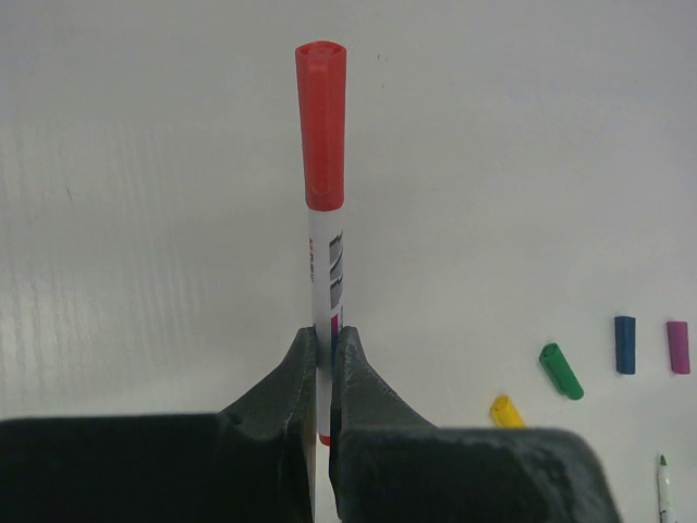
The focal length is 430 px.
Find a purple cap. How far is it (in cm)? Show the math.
Position in the image: (679, 345)
Edges: (677, 321), (679, 373)
Span in pixels = sqrt((679 - 677)^2 + (373 - 321)^2) = 52 px
Physical span ≈ 4.1 cm
Distance = focal length * physical span / span in pixels = 430 * 4.1 / 52 = 33.9 cm
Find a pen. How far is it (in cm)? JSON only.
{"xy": [320, 60], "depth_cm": 9.8}
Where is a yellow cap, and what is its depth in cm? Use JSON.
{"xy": [504, 413], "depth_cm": 25.1}
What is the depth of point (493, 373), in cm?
25.9
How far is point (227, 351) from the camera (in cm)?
19.6
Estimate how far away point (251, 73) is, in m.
0.204
